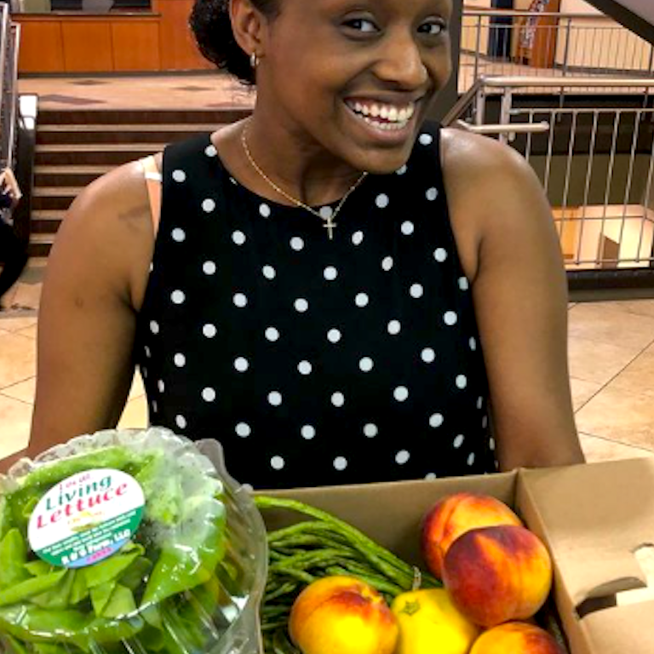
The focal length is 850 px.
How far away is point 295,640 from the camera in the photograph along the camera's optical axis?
26.2 inches

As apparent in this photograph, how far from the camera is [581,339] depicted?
399 cm

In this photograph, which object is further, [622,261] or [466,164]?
[622,261]

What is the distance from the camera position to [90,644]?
521 millimetres

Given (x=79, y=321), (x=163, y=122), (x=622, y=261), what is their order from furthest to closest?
(x=163, y=122) > (x=622, y=261) > (x=79, y=321)

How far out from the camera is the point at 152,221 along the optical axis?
1.07m

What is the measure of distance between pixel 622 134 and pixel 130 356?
812cm

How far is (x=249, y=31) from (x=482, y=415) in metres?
0.57

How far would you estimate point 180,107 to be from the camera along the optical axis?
8879 mm

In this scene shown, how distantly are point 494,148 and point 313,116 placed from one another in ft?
1.01

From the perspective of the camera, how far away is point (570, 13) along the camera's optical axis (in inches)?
440

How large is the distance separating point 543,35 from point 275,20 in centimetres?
1200

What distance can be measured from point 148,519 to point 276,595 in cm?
19

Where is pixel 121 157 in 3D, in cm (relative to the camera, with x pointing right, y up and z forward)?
(-200, 164, 830)

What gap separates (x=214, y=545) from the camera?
550 millimetres

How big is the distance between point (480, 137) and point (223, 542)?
0.78 metres

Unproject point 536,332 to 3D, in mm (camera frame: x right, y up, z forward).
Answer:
(263, -7, 1064)

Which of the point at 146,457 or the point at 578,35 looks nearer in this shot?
the point at 146,457

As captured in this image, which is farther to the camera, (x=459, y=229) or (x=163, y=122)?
(x=163, y=122)

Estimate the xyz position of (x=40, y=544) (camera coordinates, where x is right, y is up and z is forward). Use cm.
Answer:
(-18, -13, 53)

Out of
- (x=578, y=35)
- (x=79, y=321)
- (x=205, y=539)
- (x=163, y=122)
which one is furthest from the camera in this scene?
(x=578, y=35)

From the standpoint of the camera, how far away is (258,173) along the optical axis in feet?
3.64

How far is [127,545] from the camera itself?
1.74ft
